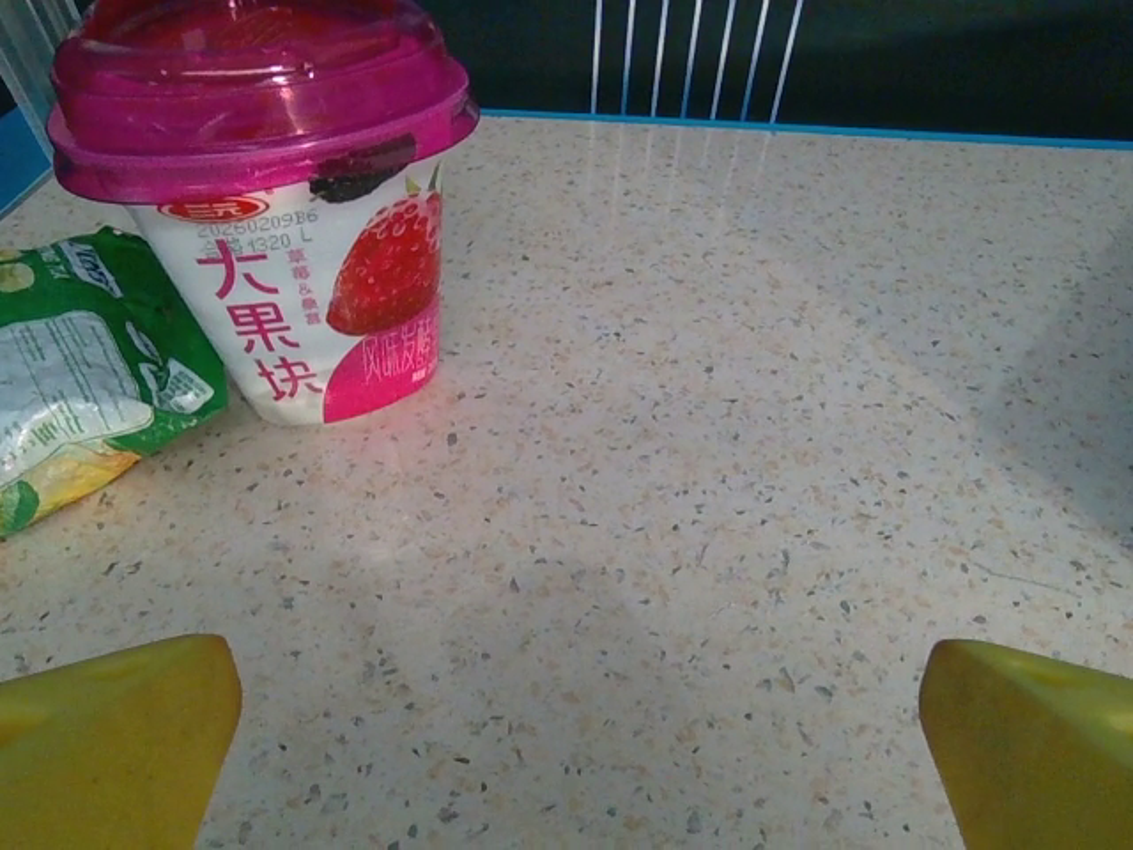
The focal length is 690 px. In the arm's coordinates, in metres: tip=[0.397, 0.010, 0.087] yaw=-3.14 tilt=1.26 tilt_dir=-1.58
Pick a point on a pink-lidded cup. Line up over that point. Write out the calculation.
Pink-lidded cup: at (273, 137)
Going straight down, the gripper lands at: (558, 833)
Offset right in the picture: about -0.068 m
Offset up in the picture: about 0.107 m
Picture right, in the arm's axes = (cos(yaw), sin(yaw)) = (cos(-3.14), sin(-3.14)) = (-1.000, -0.002)
Picture up, in the arm's axes = (-sin(yaw), cos(yaw)) = (0.002, -1.000)
Move = offset right * picture right + offset up * picture up = -0.068 * (-1.000, -0.002) + 0.107 * (0.002, -1.000) = (0.068, -0.107) m
Target = tip + move = (0.397, 0.010) + (0.068, -0.107) = (0.465, -0.097) m
Distance to move = sqrt(0.068^2 + (-0.107)^2) = 0.127 m
Lined up before the move (within 0.02 m)? 0.127 >= 0.02, so no
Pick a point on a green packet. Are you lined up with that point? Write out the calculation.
Green packet: at (112, 370)
Going straight down, the gripper lands at: (558, 833)
Offset right in the picture: about -0.134 m
Offset up in the picture: about 0.108 m
Picture right, in the arm's axes = (cos(yaw), sin(yaw)) = (cos(-3.14), sin(-3.14)) = (-1.000, -0.002)
Picture up, in the arm's axes = (-sin(yaw), cos(yaw)) = (0.002, -1.000)
Move = offset right * picture right + offset up * picture up = -0.134 * (-1.000, -0.002) + 0.108 * (0.002, -1.000) = (0.134, -0.108) m
Target = tip + move = (0.397, 0.010) + (0.134, -0.108) = (0.531, -0.098) m
Distance to move = sqrt(0.134^2 + (-0.108)^2) = 0.172 m
Lined up (within 0.02 m)? 0.172 >= 0.02, so no
